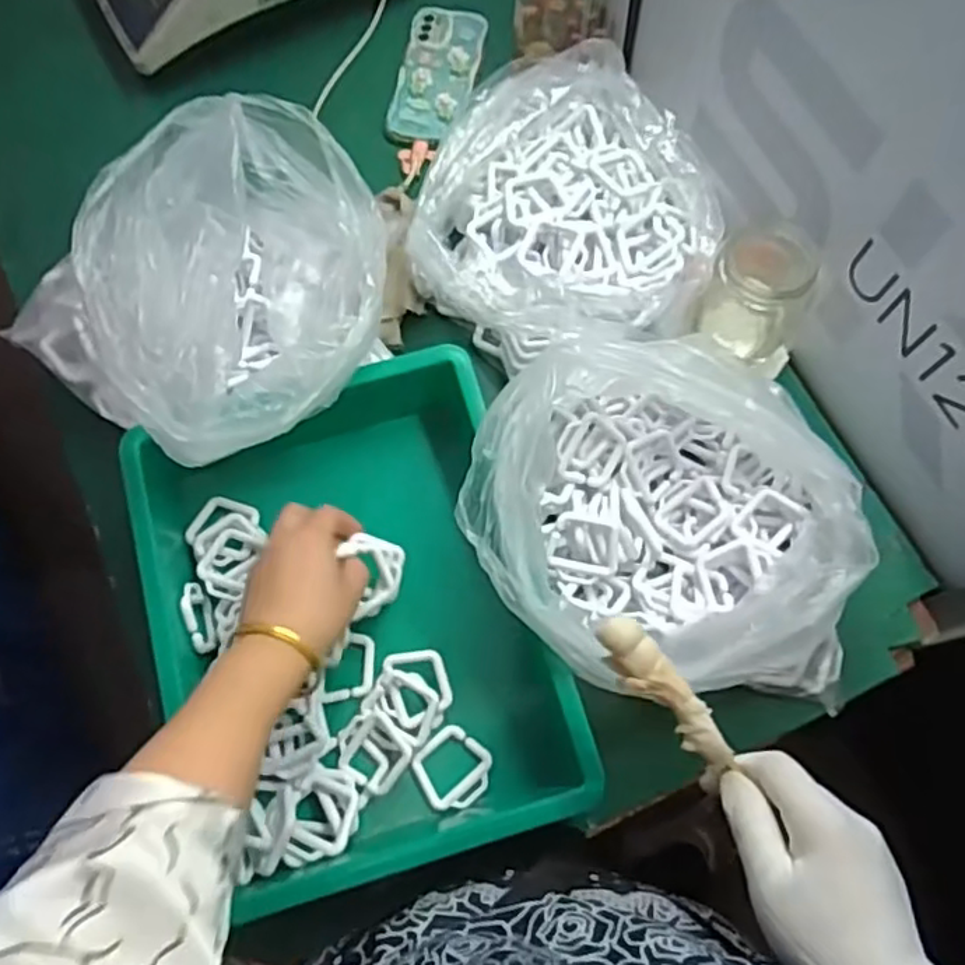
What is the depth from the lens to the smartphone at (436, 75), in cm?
76.7
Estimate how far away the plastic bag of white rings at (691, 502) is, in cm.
55.4
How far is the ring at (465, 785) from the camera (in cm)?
56.9
